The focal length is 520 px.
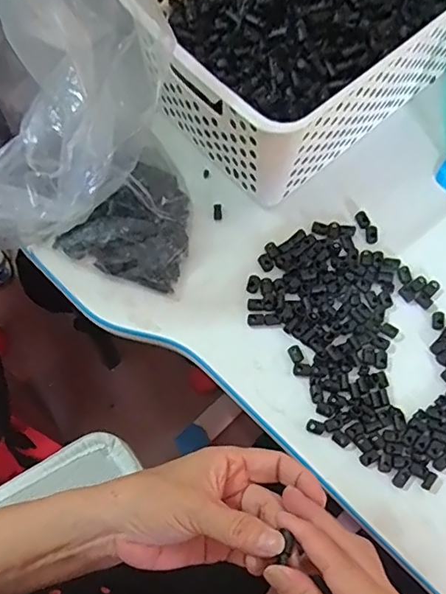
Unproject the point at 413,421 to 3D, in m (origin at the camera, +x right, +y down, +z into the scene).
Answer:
(0.164, 0.109, 0.433)

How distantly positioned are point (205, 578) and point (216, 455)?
18.9 centimetres

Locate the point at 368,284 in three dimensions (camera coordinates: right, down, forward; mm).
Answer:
(135, -5, 496)

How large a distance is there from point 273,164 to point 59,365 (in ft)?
2.463

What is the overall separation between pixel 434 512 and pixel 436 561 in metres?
0.040

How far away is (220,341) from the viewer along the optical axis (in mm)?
472

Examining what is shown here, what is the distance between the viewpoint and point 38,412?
3.560 feet

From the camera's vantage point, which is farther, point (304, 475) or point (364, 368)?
point (364, 368)

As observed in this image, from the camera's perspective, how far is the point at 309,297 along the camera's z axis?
0.486 m

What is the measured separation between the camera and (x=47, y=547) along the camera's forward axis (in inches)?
11.59

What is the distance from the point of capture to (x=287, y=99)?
1.663 feet

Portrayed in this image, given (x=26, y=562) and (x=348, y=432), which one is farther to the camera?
(x=348, y=432)

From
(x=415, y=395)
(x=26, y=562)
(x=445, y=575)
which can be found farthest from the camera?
(x=415, y=395)

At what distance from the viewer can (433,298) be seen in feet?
1.618

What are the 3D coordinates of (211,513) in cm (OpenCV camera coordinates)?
(-0.7, 12.3, 27.5)

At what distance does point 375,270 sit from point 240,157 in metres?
0.158

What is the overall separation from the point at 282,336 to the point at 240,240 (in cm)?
10.4

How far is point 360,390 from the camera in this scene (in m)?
0.445

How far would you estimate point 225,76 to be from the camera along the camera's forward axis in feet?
1.714

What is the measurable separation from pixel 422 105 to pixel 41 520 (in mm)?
558

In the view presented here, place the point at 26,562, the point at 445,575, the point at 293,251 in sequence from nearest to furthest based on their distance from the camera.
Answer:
1. the point at 26,562
2. the point at 445,575
3. the point at 293,251

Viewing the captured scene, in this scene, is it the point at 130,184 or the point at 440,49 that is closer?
the point at 130,184

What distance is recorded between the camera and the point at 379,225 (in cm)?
53.3
